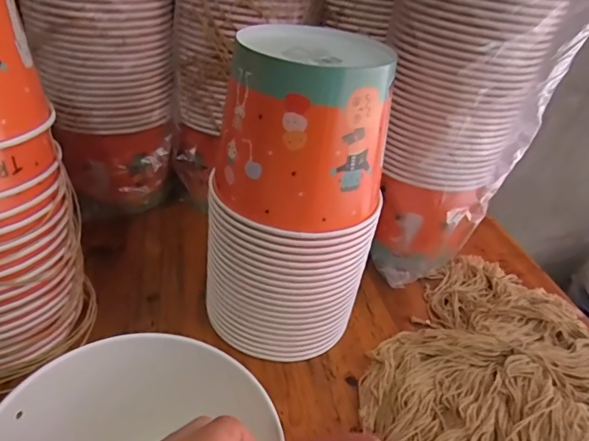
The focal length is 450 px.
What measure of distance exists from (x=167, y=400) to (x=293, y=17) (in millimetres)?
424

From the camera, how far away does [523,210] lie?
132.3 centimetres

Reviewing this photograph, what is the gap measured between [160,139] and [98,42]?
0.141 m

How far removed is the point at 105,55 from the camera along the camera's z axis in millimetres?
496

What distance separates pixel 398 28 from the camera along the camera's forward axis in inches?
20.01

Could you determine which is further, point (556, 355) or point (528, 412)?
point (556, 355)

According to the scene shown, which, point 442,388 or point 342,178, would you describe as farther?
point 442,388

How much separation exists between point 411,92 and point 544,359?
30.2cm

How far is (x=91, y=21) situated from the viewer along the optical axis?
1.544ft

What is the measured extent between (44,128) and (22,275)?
0.127 meters

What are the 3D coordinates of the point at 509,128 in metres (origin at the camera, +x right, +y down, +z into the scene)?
(0.242, -0.103, 0.520)

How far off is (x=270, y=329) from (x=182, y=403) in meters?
0.150

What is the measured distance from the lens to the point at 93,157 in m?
0.576

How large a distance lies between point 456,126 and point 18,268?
0.446m

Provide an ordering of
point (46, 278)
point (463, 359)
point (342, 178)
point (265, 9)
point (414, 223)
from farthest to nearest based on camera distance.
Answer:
point (414, 223)
point (265, 9)
point (463, 359)
point (46, 278)
point (342, 178)

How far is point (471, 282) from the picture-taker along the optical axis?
59.6 centimetres

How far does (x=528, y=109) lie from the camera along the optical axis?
50.8 cm

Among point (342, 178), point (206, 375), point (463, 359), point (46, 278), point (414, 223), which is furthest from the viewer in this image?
point (414, 223)

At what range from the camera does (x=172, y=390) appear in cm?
30.7

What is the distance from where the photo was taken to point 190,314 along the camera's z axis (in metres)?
0.502

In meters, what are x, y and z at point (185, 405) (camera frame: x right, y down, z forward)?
(-0.074, 0.126, 0.306)

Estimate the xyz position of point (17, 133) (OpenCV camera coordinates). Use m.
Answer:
(-0.213, -0.067, 0.346)
